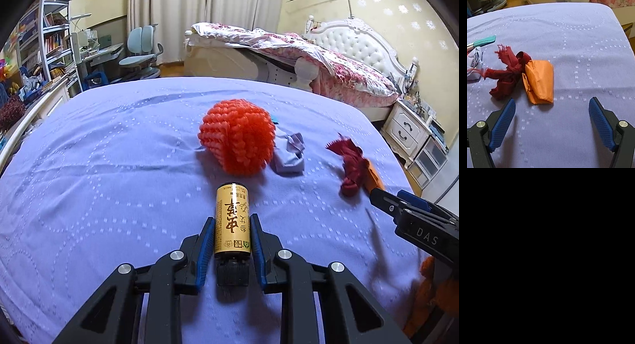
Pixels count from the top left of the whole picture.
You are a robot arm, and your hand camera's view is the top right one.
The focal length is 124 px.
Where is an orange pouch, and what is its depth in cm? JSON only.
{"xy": [541, 82], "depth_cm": 12.5}
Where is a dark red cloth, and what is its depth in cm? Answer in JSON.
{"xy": [508, 72], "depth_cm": 12.4}
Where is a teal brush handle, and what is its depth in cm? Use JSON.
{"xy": [484, 42], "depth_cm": 21.0}
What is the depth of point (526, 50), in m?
0.183
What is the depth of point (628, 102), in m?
0.109
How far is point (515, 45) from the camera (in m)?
0.195
